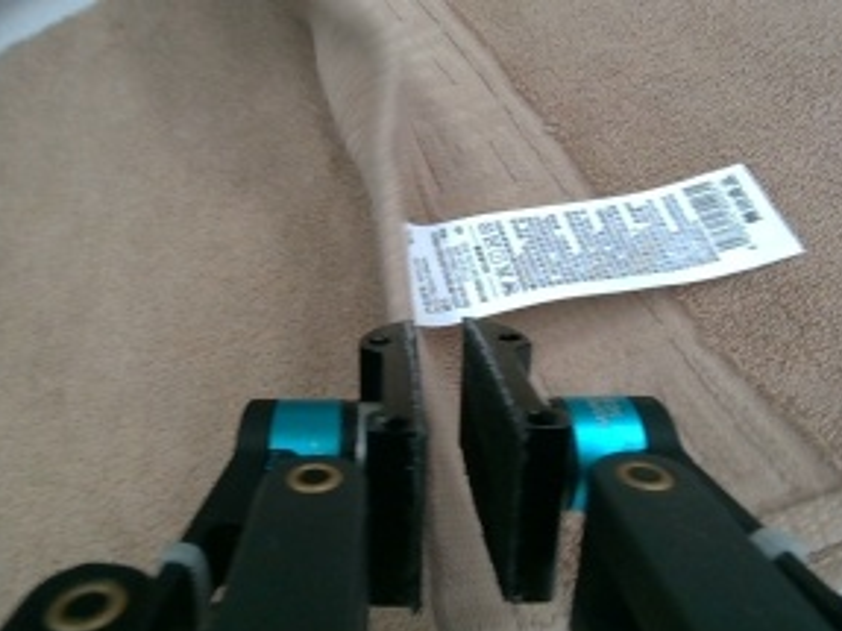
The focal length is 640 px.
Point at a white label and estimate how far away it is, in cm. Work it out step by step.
Position in the image: (602, 245)
Edge pixels: (413, 278), (779, 211)
Span in pixels = sqrt((779 - 413)^2 + (278 - 211)^2) = 372 px
Actual span: about 10.3 cm
Distance = focal length * actual span / span in pixels = 640 * 10.3 / 372 = 17.7 cm
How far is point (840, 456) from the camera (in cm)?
11.4
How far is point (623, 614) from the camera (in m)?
0.062
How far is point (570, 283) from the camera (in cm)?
16.4
